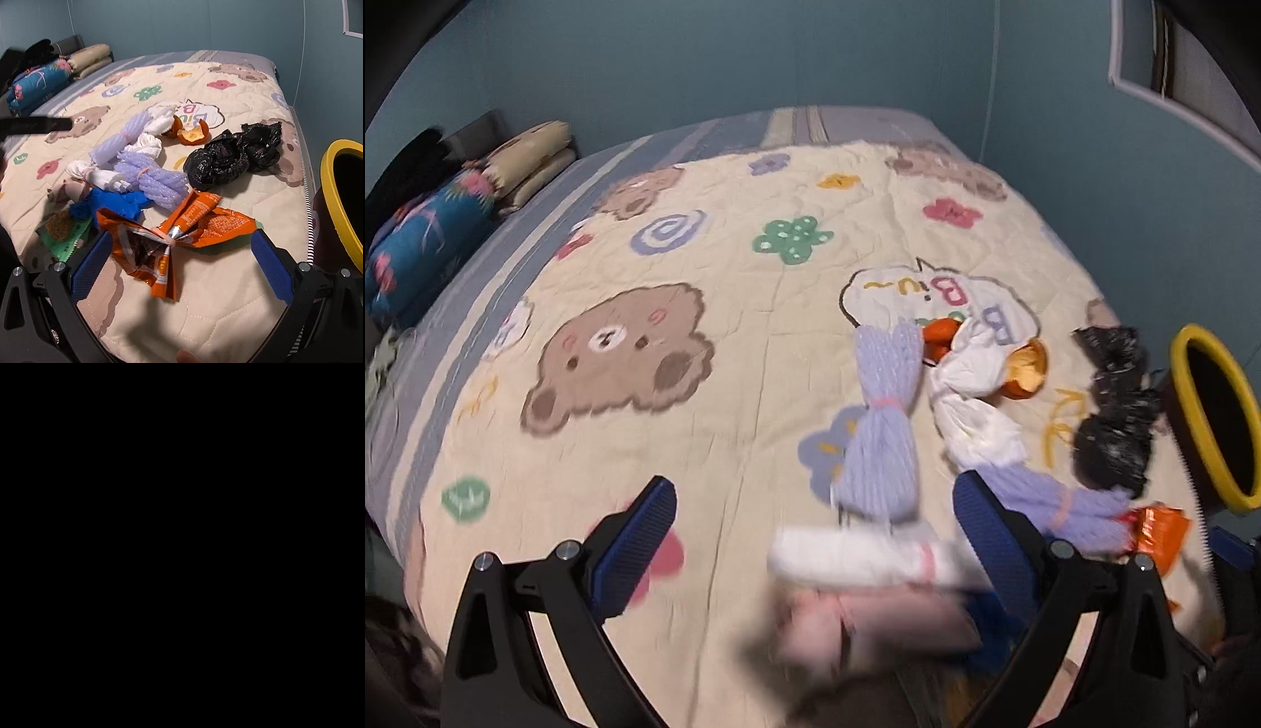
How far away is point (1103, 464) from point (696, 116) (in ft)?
6.019

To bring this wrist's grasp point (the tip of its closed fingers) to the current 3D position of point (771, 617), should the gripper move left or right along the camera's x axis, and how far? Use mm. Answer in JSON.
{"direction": "left", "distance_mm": 25}

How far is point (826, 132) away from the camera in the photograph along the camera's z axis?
0.840 m

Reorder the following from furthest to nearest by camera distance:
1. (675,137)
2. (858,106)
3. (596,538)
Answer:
(858,106) > (675,137) > (596,538)

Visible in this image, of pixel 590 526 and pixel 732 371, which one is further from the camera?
pixel 732 371

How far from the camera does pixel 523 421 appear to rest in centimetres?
25.9

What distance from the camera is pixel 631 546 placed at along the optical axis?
0.257ft

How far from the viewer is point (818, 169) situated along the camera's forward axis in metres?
0.498

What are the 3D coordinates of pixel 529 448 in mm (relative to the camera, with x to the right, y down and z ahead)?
(-273, 64, 242)

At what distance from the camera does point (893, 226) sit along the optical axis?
0.395 meters

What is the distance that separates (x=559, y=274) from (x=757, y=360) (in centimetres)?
39.7

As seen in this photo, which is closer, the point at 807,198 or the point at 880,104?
the point at 807,198

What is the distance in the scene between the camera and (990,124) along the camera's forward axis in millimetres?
1111

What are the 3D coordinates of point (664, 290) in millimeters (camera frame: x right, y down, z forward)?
(-171, -104, 359)

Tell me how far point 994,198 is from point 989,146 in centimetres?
122.9

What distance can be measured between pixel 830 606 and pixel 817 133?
1.096m

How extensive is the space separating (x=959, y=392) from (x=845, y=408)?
8.7 centimetres

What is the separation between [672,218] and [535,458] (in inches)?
15.45

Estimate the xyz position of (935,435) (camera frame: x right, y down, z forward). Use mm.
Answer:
(90, 40, 239)

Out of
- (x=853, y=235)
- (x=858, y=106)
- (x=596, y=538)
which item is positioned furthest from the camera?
(x=858, y=106)

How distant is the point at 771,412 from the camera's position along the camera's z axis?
10.36 inches

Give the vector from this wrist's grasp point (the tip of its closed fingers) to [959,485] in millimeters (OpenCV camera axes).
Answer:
(52, 2, -21)

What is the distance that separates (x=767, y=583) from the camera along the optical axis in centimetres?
18.4

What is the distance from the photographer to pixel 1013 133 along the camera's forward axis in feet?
3.126

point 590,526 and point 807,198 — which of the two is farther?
point 807,198

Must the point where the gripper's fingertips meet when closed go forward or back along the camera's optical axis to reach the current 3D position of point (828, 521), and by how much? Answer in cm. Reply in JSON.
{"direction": "forward", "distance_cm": 7.8}

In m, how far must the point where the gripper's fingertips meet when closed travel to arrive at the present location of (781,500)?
0.102
